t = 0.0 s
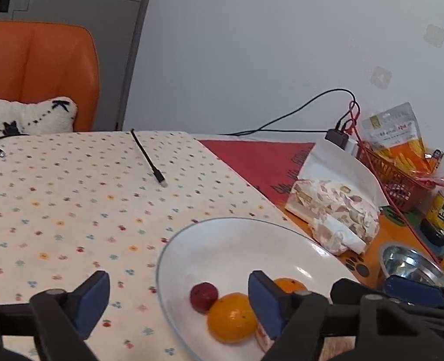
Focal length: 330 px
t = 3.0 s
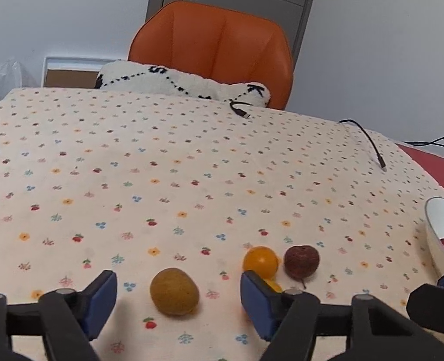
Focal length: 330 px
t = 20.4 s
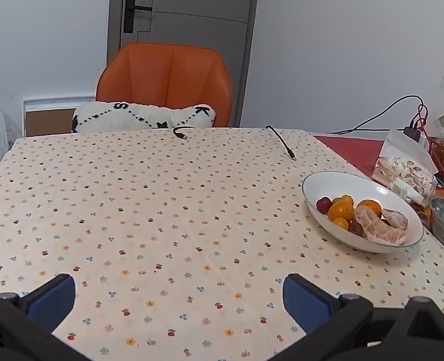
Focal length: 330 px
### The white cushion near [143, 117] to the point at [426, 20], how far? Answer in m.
1.056 m

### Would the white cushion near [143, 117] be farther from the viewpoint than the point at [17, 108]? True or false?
False

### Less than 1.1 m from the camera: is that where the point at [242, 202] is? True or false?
True

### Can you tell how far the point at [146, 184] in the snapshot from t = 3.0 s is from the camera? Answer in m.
0.273 m

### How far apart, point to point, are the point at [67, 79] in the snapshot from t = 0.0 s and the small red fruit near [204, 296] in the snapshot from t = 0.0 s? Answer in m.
0.753 m

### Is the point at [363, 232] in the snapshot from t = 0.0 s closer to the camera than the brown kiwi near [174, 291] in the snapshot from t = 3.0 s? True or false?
False

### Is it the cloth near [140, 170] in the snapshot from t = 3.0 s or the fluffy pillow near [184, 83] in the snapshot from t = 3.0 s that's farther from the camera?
The fluffy pillow

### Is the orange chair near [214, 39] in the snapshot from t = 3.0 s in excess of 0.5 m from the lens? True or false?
True

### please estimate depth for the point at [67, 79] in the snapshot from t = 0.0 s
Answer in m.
0.772 m

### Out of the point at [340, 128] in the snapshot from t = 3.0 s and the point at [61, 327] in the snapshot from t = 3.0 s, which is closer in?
The point at [61, 327] in the snapshot from t = 3.0 s

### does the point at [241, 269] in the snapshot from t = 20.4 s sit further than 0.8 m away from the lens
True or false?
False

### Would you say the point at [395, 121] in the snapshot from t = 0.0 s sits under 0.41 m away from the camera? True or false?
False

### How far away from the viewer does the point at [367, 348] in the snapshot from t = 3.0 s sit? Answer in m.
0.064 m

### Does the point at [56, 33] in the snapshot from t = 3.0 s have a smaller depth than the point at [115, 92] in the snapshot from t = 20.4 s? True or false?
False

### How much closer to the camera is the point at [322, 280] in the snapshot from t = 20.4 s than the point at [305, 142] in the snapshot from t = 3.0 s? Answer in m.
0.111 m

